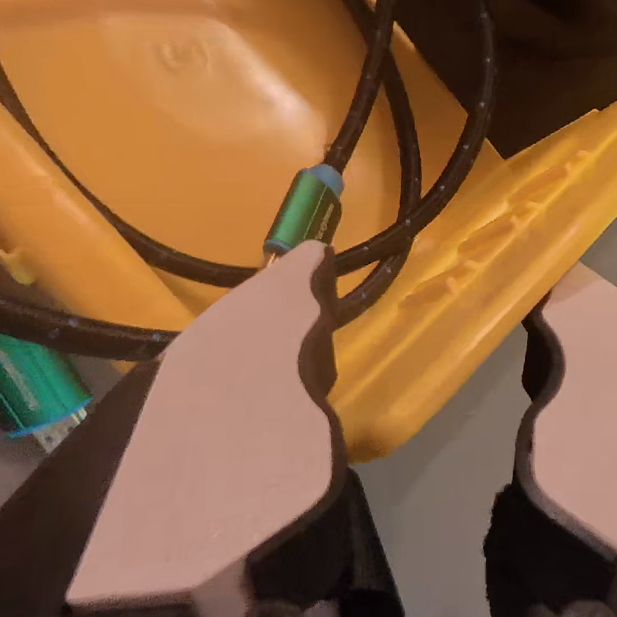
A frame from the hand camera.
In camera coordinates, pixel (319,36) has a depth of 0.214 m.
In camera coordinates, pixel (251,508) has a depth of 0.074 m.
In camera coordinates, pixel (227,481) has a depth of 0.078 m.
